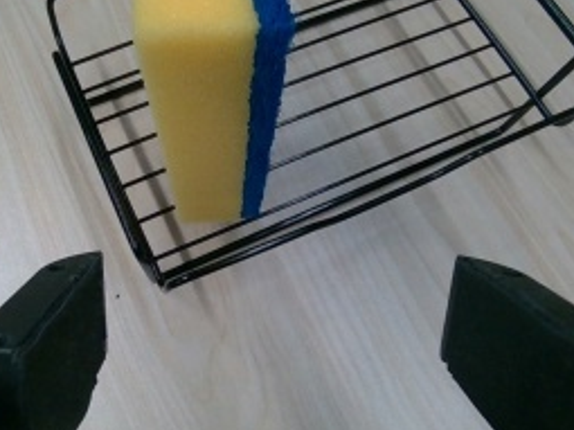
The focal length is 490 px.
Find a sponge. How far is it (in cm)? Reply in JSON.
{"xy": [212, 19], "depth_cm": 10.0}
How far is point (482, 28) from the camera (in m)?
0.24
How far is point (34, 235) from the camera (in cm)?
23.8
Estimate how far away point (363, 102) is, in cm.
26.6
